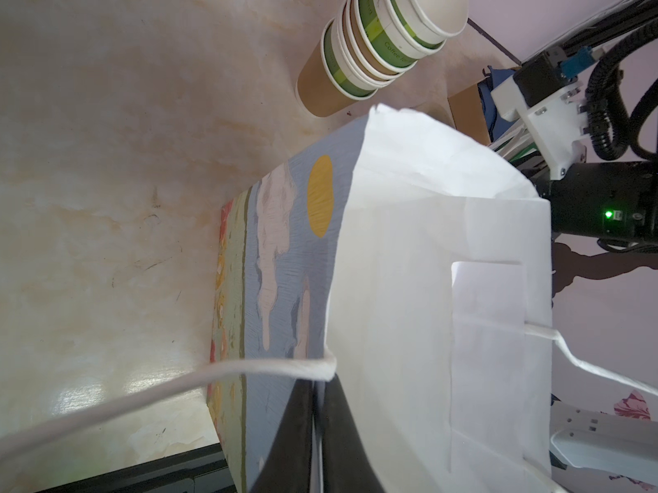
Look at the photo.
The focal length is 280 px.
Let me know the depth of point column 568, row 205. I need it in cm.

Seen from the camera, point column 568, row 205 lies at a depth of 23.3 cm.

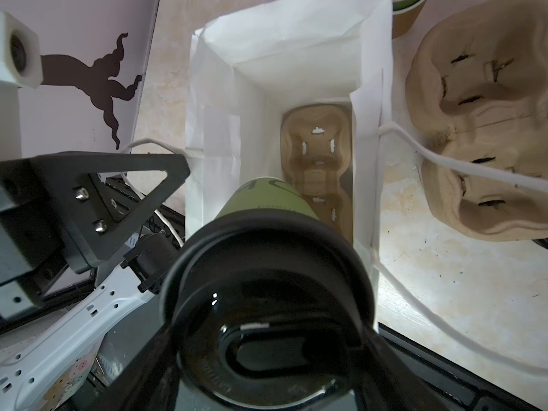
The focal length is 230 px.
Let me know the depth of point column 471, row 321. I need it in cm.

Seen from the camera, point column 471, row 321 lies at a depth of 34.9 cm.

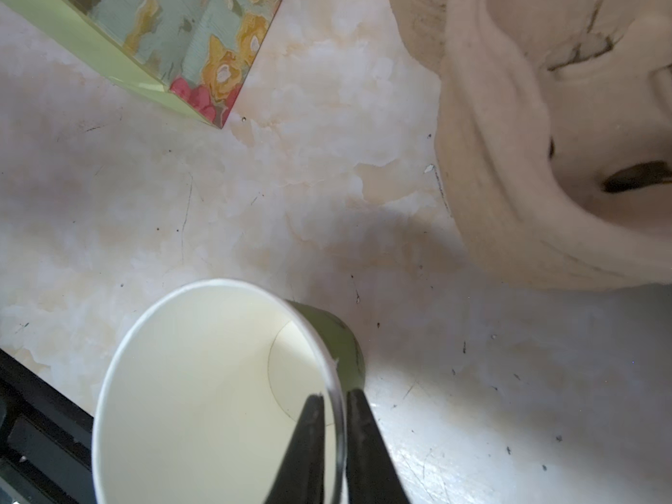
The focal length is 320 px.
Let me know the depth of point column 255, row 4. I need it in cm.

Seen from the camera, point column 255, row 4 lies at a depth of 22.5 cm.

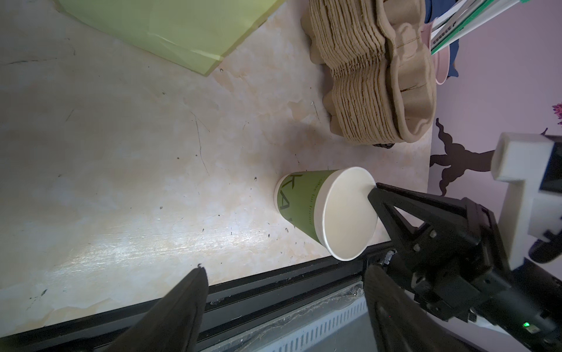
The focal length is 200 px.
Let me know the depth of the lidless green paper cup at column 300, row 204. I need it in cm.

Seen from the camera, the lidless green paper cup at column 300, row 204 lies at a depth of 21.4 cm.

